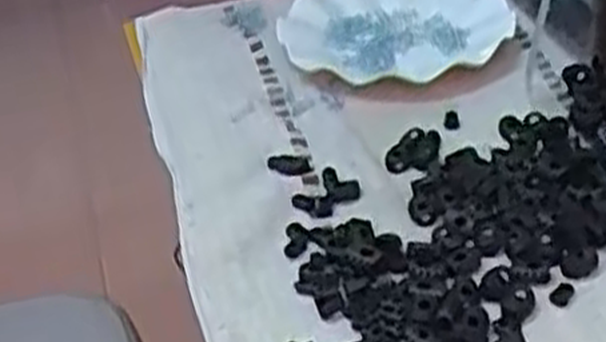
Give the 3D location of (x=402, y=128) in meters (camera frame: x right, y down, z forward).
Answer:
(0.065, -0.027, 0.654)

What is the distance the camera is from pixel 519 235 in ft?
1.845

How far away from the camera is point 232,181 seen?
0.623 meters

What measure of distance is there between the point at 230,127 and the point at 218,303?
0.165 metres

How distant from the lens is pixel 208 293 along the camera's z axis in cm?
53.6

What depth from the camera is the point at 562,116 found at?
63.5 cm

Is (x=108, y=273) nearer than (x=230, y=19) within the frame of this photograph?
No

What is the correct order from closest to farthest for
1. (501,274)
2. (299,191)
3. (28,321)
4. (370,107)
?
(501,274) < (299,191) < (370,107) < (28,321)

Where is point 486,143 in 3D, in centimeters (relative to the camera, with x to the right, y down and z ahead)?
(11.8, -1.8, 64.1)

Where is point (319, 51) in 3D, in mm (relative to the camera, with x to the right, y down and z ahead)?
(12, -89, 746)

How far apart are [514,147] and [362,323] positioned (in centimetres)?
17.9

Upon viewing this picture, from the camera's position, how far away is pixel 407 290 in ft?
1.758

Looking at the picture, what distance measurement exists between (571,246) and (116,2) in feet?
4.427

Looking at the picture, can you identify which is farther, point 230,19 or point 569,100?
point 230,19

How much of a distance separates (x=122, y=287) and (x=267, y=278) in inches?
33.03

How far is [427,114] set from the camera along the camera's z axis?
67.3 centimetres

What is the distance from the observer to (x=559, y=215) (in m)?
0.571

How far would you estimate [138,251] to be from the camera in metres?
1.303

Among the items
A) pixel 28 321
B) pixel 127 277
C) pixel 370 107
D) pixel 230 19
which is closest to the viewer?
pixel 370 107

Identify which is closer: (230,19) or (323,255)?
(323,255)

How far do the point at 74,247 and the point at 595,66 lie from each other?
80.9 cm

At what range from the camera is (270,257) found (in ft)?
1.852
